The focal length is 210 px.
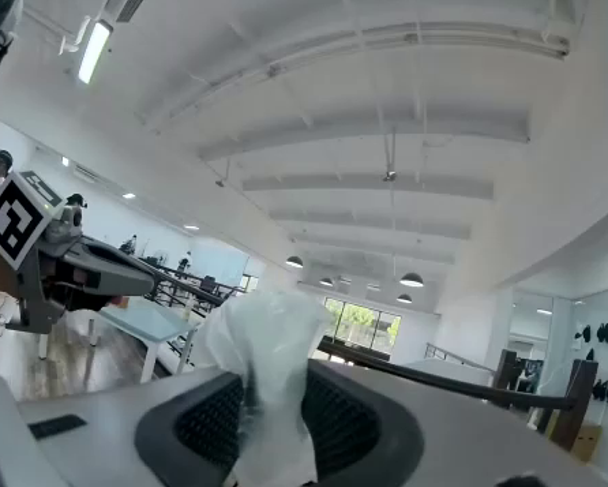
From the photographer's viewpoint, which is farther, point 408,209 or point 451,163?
point 408,209

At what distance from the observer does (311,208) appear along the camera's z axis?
551.3 cm

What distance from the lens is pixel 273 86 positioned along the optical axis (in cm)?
224.6

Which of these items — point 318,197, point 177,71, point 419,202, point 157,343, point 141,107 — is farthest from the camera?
point 318,197

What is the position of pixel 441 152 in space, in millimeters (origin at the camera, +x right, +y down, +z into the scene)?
(1975, -1310, 2570)

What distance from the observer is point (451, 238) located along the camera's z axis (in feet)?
13.70

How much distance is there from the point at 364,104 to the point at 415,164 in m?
1.34

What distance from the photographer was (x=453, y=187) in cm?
306.9

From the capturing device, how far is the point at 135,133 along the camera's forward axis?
315.3 centimetres

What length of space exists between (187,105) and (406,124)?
3.00 meters

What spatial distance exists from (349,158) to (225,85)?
2.20 meters

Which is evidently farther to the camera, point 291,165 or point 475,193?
point 291,165

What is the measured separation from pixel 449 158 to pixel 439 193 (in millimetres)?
698

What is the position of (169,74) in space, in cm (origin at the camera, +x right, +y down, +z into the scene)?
(-174.2, -230.5, 198.5)

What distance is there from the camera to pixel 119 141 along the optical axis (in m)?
3.09

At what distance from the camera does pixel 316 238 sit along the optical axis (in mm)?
6317

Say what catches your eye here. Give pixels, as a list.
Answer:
- tissue [262, 384]

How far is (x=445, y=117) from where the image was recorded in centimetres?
200.5
